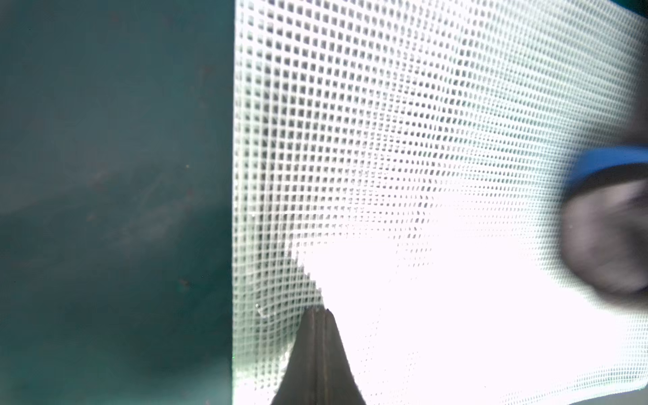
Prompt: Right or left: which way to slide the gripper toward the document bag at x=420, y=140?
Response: right

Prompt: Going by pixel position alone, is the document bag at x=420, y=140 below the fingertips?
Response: no

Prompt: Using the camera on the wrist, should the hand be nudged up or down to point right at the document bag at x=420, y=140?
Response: up

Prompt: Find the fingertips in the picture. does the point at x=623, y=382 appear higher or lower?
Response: lower

